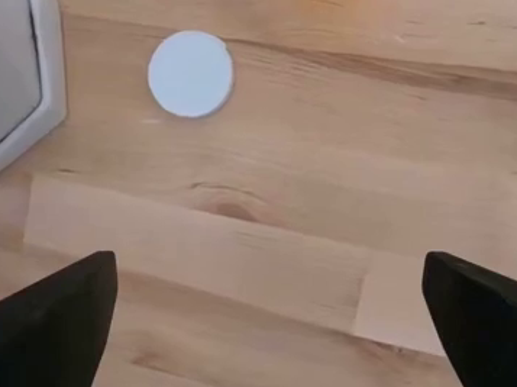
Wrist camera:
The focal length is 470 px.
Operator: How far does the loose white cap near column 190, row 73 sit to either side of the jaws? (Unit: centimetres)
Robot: left 3.3 centimetres
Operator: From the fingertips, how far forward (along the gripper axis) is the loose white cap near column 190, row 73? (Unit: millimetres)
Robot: 158 millimetres
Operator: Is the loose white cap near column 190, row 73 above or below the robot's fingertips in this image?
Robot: above
